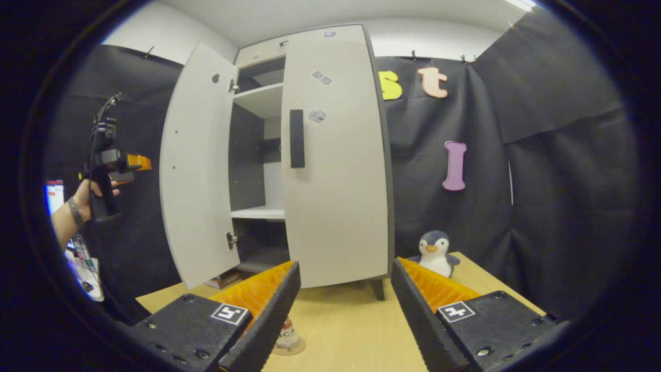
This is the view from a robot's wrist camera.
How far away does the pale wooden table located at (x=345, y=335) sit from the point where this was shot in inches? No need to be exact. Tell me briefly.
Along the camera's viewing axis, the pale wooden table located at (x=345, y=335) is 16 inches out.
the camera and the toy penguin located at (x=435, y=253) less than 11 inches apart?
no
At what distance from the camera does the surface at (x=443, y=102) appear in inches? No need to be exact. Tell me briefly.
The camera is separated from the surface at (x=443, y=102) by 35 inches.
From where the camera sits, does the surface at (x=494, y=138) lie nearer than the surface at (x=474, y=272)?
no
